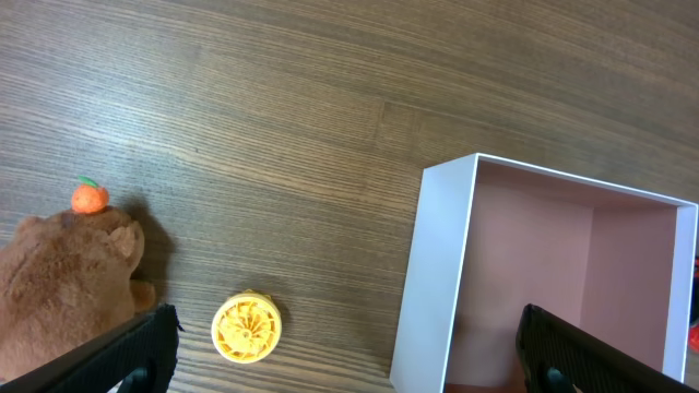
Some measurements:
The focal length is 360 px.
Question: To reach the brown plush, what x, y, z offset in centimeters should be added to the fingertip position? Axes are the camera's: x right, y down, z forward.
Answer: (-15.9, 2.3, 10.6)

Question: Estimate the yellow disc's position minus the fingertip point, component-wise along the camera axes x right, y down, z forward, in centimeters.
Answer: (-7.7, 6.3, 17.1)

